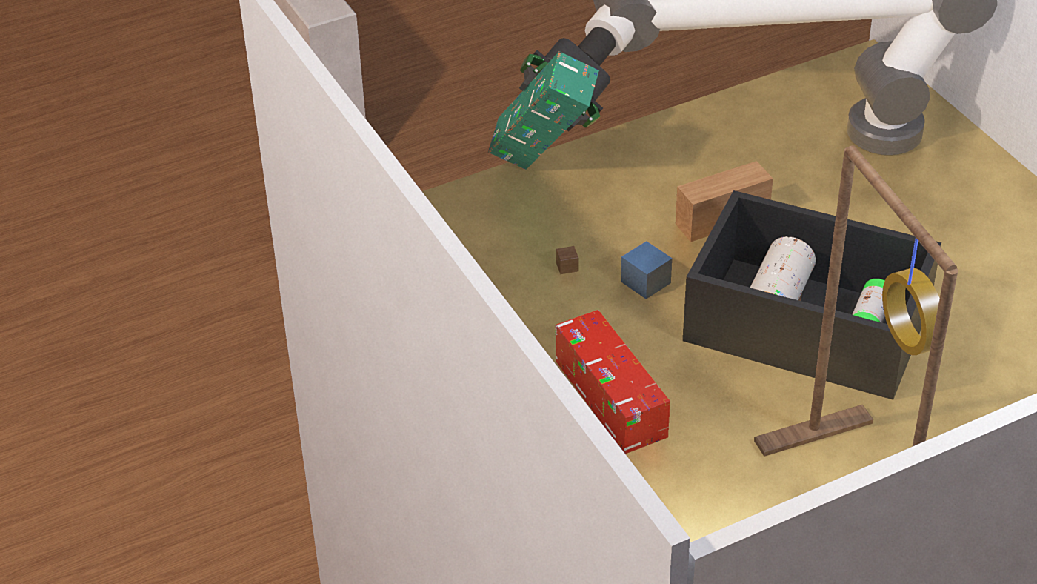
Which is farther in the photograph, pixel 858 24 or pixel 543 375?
pixel 858 24

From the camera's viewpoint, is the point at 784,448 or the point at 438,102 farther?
the point at 438,102

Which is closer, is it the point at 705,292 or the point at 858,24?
the point at 705,292

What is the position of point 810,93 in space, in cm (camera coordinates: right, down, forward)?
(47.4, -32.1, 300.1)

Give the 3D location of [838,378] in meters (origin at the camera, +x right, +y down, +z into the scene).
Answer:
(0.433, 0.117, 2.500)

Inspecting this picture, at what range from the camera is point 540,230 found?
275.9 centimetres

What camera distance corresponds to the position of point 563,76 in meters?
2.67

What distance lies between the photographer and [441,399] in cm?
223.9

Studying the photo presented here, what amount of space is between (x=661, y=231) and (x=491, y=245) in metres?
0.26

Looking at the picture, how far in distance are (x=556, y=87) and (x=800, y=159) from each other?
45.0 centimetres

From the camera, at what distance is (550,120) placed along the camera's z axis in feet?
8.93

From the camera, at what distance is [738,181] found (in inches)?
107.18

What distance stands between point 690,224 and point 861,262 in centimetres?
26.2

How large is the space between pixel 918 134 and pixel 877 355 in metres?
0.56

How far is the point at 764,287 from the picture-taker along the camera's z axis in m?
2.51

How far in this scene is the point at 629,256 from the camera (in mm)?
2638

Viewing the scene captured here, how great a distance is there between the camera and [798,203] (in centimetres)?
279.5

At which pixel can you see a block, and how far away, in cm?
(646, 270), 261.6 cm
